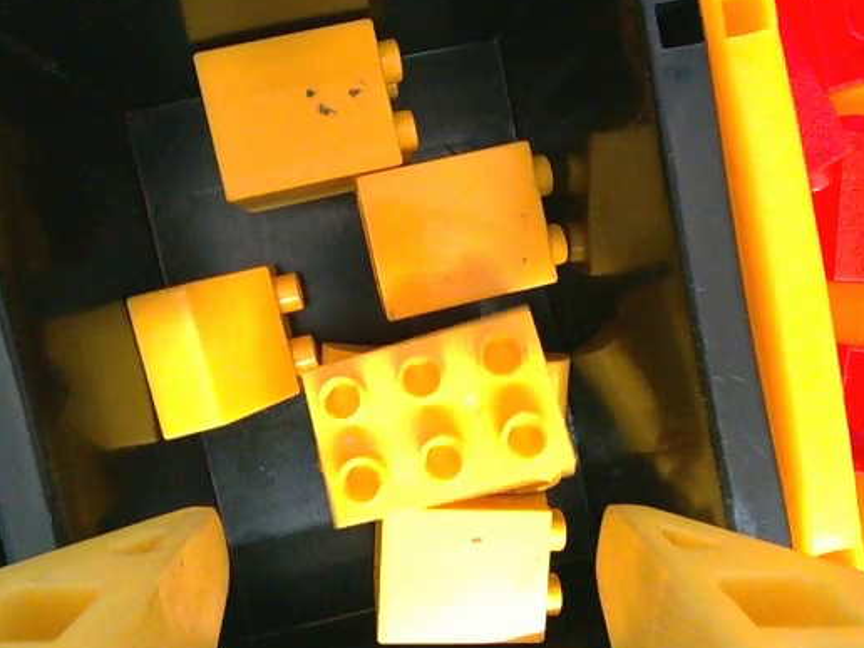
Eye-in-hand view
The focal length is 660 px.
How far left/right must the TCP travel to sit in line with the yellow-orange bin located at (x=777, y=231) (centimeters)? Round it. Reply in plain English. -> The sideways correction needed to align the end effector with the yellow-orange bin located at (x=777, y=231) is 6 cm to the right.
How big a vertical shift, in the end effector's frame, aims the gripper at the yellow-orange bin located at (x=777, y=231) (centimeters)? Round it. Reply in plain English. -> In the wrist camera image, the vertical offset of the yellow-orange bin located at (x=777, y=231) from the gripper's pointing line is 4 cm up.
